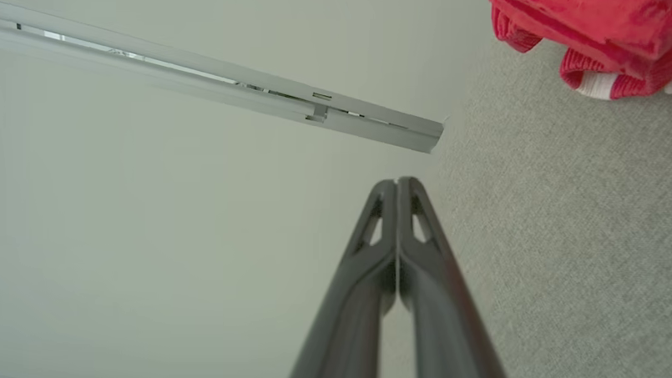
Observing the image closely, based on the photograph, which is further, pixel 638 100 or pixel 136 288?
pixel 136 288

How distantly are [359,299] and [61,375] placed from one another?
4.793ft

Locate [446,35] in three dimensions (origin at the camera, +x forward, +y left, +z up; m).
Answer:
(0.689, -0.193, 0.269)

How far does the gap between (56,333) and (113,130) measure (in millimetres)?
639

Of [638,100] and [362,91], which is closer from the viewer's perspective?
[638,100]

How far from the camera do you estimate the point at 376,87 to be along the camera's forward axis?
0.754 m

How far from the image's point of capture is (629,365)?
0.528ft

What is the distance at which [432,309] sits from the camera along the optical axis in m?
0.071

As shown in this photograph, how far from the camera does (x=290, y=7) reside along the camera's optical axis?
2.232ft

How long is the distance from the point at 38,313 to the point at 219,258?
1.560ft

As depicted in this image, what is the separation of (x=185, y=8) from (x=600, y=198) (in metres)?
0.697

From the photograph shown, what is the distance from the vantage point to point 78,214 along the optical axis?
0.906m

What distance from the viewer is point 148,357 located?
1193mm

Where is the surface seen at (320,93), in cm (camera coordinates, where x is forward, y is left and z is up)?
(76.4, 2.7, 17.8)

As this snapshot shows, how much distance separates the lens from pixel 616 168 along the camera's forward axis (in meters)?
0.183

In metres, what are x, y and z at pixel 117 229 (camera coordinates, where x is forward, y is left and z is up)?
(0.935, 0.461, -0.085)

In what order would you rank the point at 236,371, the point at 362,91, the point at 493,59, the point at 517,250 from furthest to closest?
the point at 236,371, the point at 362,91, the point at 493,59, the point at 517,250

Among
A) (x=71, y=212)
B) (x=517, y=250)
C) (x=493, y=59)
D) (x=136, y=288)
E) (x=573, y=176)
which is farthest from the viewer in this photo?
(x=136, y=288)

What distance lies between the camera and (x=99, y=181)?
864mm

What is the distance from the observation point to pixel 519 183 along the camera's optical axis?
0.257 meters

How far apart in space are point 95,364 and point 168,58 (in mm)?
907

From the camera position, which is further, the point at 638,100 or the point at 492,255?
the point at 492,255

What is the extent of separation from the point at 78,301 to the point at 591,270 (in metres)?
1.159
